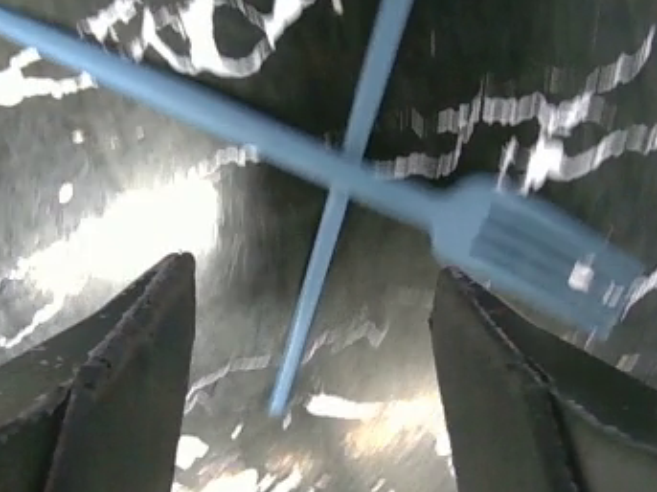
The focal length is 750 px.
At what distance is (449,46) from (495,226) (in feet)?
0.153

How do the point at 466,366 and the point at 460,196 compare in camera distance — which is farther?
the point at 460,196

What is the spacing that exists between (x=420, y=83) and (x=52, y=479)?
5.19 inches

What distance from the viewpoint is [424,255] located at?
0.634 ft

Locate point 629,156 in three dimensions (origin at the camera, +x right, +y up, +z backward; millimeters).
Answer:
(74, 22, -185)

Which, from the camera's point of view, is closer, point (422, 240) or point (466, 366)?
point (466, 366)

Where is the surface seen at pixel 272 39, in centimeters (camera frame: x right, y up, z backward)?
(-1.3, 5.0, -17.7)

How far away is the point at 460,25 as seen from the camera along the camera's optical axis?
176 millimetres

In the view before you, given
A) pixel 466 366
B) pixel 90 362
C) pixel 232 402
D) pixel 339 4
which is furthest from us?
pixel 232 402

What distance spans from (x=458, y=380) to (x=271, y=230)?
0.080m

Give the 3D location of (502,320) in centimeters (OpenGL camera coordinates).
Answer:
(2.5, -1.1, -11.1)

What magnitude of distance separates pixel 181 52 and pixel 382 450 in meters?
0.119

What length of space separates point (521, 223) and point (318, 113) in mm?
58

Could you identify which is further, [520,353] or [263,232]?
[263,232]

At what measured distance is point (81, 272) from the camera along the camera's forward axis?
0.644 feet

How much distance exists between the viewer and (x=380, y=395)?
20.5cm

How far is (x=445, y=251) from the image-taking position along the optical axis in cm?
19.3

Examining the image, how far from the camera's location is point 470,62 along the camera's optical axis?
0.585ft

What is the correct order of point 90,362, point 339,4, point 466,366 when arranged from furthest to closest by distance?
point 339,4 → point 466,366 → point 90,362

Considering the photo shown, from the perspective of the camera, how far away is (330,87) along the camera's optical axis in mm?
181

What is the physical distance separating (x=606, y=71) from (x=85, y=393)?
14.5 centimetres

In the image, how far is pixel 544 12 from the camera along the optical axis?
17.4 cm

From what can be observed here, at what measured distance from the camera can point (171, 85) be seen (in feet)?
0.590
